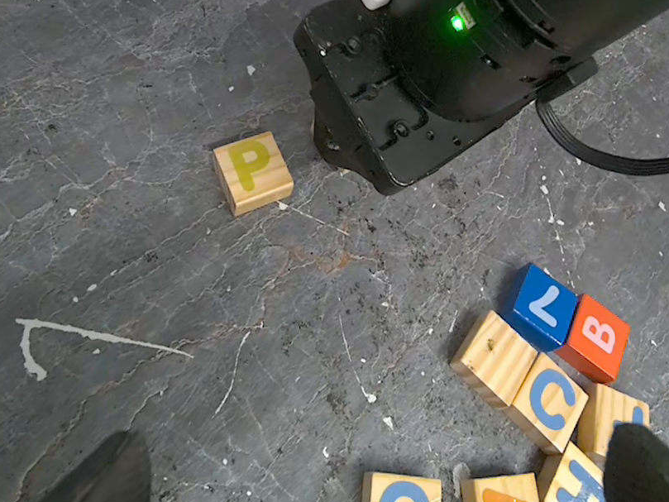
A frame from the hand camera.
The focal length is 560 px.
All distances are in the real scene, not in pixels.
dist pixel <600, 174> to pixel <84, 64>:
11.9 inches
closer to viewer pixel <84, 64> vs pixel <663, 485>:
Pixel <663, 485>
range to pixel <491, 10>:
5.6 inches
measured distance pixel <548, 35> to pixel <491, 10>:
0.7 inches
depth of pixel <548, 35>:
5.4 inches
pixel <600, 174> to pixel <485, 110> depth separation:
6.1 inches
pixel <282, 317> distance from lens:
10.4 inches
